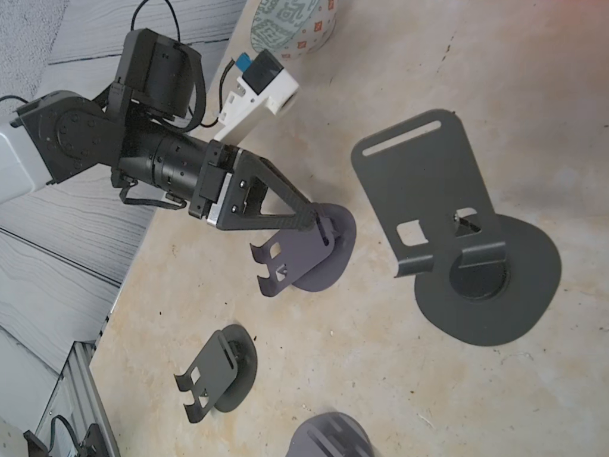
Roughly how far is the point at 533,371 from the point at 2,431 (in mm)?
489

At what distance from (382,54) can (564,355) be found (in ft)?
0.943

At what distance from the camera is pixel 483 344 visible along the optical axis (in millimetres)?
279

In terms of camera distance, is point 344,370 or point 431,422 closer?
point 431,422

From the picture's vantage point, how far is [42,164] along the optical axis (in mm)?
289

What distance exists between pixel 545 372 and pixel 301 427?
0.166 meters

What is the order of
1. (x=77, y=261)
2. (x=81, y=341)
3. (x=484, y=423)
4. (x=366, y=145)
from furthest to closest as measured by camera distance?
(x=81, y=341) → (x=77, y=261) → (x=484, y=423) → (x=366, y=145)

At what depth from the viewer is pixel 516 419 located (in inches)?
10.10

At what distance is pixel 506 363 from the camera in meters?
0.269

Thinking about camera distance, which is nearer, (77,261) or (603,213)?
(603,213)

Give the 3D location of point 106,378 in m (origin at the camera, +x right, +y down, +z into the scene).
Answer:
(-0.315, 0.223, 0.576)

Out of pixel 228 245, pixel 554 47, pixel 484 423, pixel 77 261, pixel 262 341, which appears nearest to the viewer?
pixel 484 423

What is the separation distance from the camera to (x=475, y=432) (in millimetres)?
266

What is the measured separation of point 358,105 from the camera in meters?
0.420

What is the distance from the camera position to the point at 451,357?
28.9cm

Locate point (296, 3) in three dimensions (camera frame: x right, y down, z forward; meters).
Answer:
(-0.015, -0.244, 0.491)

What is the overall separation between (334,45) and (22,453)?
558 mm

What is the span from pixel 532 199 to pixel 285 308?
21.1 cm

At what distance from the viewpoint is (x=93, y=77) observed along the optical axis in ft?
1.931

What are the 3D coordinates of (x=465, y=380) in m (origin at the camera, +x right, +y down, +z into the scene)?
(0.100, 0.092, 0.279)

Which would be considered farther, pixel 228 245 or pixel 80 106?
pixel 228 245

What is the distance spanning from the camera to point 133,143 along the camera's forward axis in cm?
32.2

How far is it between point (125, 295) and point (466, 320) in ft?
1.694
